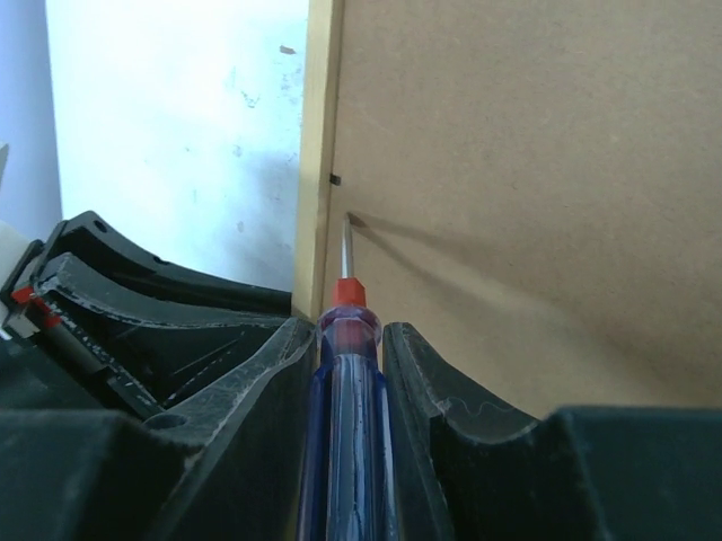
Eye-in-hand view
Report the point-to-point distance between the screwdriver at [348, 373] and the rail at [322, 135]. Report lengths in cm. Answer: 14.0 cm
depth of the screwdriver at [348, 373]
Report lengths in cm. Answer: 11.8 cm
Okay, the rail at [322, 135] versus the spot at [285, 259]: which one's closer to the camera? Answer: The rail at [322, 135]
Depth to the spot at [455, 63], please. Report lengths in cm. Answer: 17.8 cm
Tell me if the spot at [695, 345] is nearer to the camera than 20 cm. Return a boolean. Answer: True
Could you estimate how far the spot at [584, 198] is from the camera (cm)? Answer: 15.5 cm
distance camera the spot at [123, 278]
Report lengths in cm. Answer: 22.7 cm
